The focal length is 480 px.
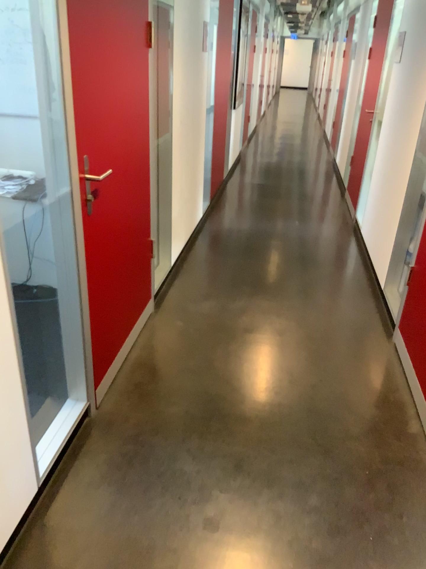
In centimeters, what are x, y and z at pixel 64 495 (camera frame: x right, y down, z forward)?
(-55, 81, 177)

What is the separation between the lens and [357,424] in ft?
7.19

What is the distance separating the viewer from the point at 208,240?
4.32 m

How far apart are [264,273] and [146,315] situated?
117 cm

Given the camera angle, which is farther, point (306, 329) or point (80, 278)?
point (306, 329)

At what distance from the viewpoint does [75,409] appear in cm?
200

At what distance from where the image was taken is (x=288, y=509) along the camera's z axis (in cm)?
176

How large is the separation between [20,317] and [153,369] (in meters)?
0.74

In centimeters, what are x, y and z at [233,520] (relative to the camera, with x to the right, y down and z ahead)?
(8, 87, 171)

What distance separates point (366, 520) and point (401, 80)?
2971mm

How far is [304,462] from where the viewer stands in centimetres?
198

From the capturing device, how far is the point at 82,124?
1.77 m

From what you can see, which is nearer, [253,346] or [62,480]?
[62,480]

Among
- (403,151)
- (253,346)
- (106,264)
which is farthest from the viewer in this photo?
(403,151)

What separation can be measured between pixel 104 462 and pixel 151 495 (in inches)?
10.1

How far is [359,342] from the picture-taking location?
9.32 ft

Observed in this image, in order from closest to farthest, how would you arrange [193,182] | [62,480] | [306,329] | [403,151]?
[62,480]
[306,329]
[403,151]
[193,182]

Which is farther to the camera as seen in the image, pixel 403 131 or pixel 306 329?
pixel 403 131

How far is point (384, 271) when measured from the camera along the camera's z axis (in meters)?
3.30

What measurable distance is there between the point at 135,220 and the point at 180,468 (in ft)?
3.84

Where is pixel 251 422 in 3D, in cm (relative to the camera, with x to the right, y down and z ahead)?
(18, 66, 218)

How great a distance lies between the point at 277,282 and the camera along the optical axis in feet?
11.8

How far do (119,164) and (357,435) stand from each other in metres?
1.61
